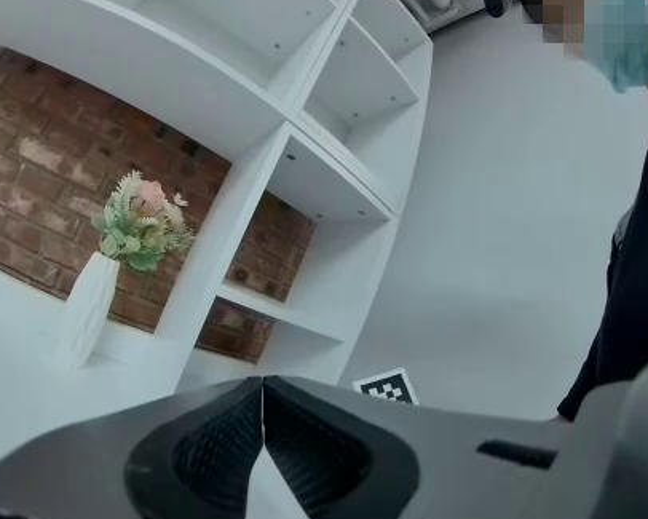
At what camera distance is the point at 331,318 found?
0.490 m

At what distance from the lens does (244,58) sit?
0.491 metres

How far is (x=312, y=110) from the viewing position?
2.074ft

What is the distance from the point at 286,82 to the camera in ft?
1.191

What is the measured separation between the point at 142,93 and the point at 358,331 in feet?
1.985

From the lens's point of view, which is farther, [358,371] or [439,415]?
[358,371]

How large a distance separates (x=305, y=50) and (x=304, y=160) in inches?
9.31

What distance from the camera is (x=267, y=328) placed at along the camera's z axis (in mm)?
691

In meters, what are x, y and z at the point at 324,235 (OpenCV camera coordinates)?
(0.003, -0.060, 0.615)

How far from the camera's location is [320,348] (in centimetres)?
46.9

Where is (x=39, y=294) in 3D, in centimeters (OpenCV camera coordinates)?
(-52.2, 7.0, 25.1)

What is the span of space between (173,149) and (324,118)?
436mm

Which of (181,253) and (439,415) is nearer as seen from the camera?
(439,415)

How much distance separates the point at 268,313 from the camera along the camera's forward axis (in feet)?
1.077

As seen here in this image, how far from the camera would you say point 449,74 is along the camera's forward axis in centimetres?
102.5

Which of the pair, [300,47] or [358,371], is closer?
[300,47]

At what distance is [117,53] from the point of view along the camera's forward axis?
21.0cm

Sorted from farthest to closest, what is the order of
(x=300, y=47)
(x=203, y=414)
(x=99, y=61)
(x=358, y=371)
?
(x=358, y=371) → (x=300, y=47) → (x=99, y=61) → (x=203, y=414)

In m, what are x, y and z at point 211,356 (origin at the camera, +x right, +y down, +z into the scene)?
(-0.256, 0.236, 0.503)

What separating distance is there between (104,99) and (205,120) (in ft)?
0.988

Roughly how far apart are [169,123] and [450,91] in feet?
3.936

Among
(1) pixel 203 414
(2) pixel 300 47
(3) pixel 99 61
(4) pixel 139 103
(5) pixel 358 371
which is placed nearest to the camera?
(1) pixel 203 414

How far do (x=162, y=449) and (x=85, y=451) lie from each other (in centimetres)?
2.0
